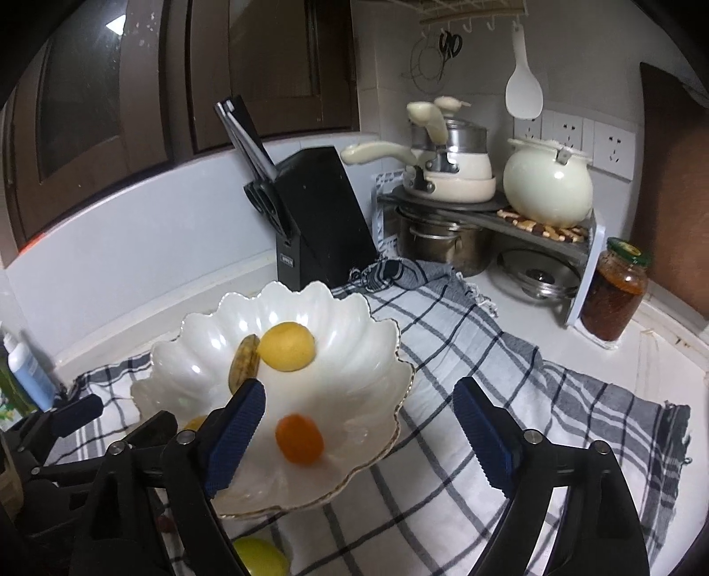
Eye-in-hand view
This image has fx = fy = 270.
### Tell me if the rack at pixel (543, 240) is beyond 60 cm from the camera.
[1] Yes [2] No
2

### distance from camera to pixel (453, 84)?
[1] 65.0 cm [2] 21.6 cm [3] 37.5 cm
3

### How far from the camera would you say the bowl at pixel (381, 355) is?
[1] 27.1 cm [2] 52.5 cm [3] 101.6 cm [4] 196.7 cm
1

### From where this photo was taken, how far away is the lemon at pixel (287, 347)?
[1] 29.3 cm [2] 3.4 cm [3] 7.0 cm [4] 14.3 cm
1

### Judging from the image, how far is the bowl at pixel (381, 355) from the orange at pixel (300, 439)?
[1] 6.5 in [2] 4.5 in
2

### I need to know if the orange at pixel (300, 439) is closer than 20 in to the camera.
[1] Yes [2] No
1

